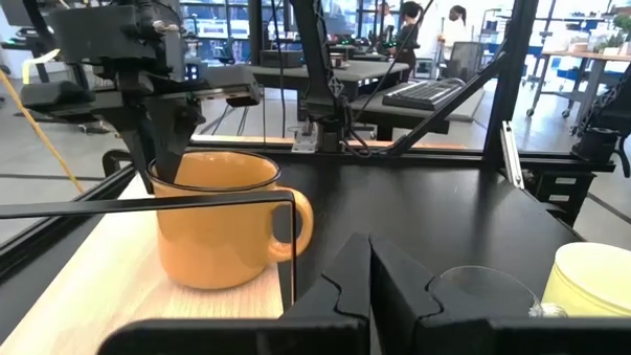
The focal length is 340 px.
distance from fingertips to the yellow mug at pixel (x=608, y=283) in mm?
About 249 mm.

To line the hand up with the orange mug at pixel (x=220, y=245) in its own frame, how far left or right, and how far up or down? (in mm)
109 mm left, 83 mm down.

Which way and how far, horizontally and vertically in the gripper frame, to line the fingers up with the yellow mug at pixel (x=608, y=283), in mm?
195 mm right, 97 mm down.

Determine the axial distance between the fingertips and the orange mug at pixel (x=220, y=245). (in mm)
About 153 mm.

